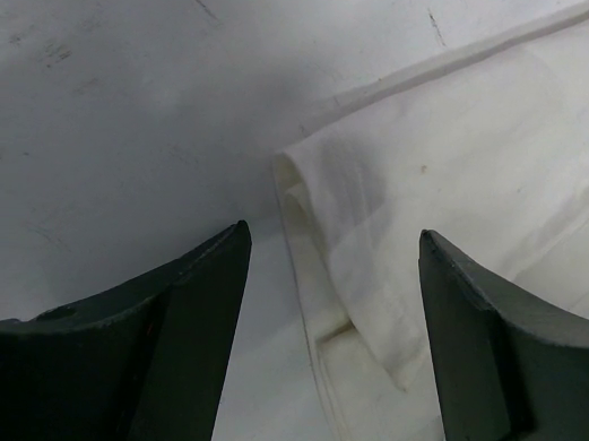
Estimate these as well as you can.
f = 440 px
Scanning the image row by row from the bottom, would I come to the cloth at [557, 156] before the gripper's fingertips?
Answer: no
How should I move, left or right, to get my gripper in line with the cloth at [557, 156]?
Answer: right
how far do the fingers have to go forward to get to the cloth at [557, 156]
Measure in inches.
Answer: 2.8 inches
